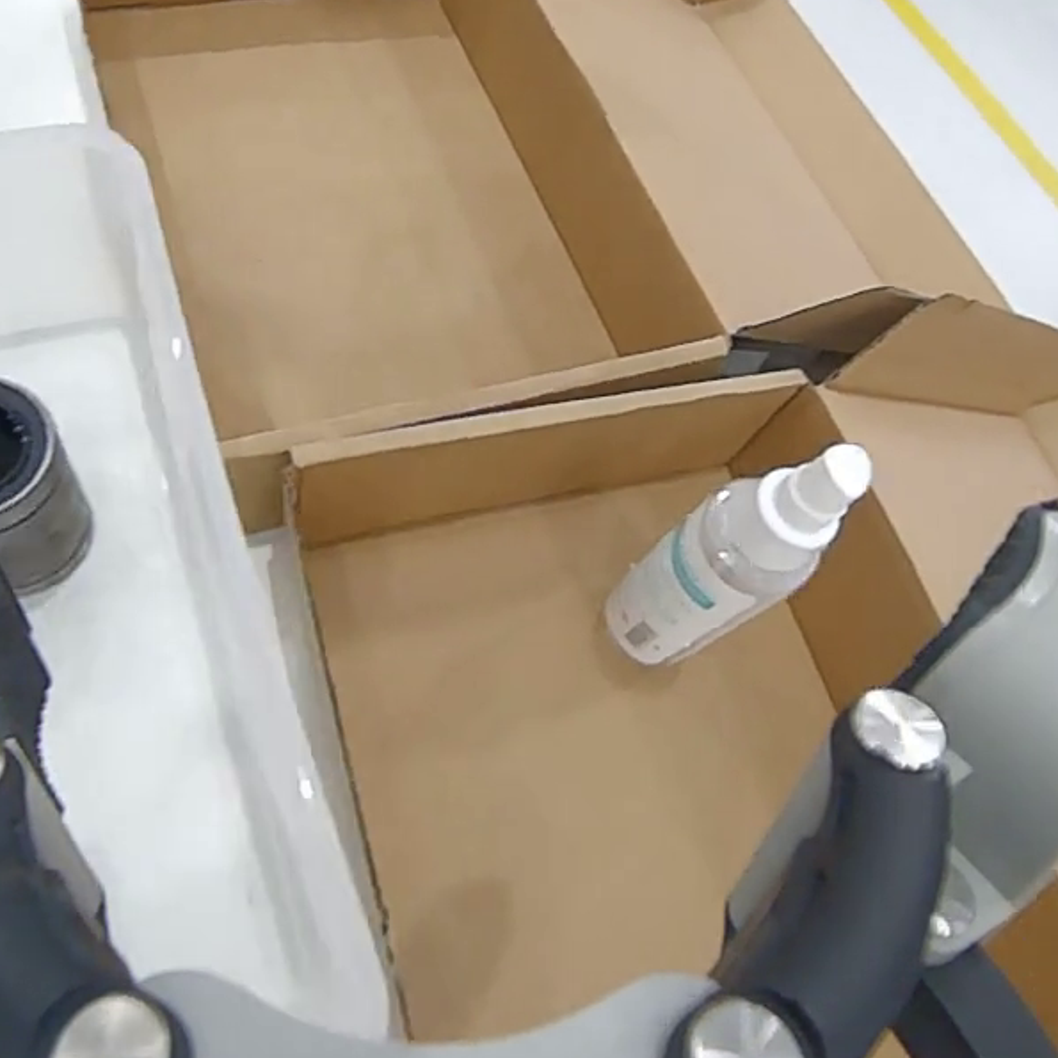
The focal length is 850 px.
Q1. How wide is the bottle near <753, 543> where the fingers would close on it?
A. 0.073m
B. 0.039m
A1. B

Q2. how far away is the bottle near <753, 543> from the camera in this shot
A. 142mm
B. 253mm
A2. B

